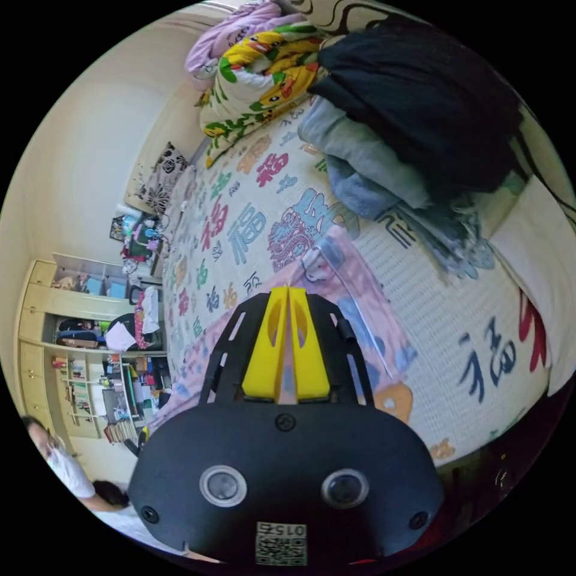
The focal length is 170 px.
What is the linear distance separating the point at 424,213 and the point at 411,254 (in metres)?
0.054

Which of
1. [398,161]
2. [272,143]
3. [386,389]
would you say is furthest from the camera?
[272,143]

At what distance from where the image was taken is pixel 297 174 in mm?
312

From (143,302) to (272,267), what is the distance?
1.612 m

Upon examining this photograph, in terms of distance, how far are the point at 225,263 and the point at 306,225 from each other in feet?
0.830

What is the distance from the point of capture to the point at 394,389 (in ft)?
0.537

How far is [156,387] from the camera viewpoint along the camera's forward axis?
66.01 inches

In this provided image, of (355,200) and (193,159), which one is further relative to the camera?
(193,159)

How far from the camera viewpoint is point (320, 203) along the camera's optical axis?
10.53 inches

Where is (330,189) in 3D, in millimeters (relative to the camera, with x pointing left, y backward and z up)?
(-72, -258, 178)

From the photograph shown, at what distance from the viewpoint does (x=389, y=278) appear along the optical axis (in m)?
0.191

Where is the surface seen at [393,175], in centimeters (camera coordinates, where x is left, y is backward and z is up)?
(-11.8, -14.0, 13.0)

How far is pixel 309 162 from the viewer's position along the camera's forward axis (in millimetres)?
295

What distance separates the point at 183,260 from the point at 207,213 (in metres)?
0.283

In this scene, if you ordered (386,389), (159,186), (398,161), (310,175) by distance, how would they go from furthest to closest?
(159,186) → (310,175) → (386,389) → (398,161)

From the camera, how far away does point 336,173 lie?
21.3 centimetres

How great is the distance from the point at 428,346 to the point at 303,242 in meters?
0.237

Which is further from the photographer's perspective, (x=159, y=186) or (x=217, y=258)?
(x=159, y=186)

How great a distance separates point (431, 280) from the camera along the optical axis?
15.8 centimetres

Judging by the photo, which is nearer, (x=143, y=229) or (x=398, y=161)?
(x=398, y=161)

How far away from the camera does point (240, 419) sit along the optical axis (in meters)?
0.044

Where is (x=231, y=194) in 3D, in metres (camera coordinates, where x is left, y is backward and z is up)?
(0.185, -0.478, 0.315)

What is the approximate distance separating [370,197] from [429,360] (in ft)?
0.690
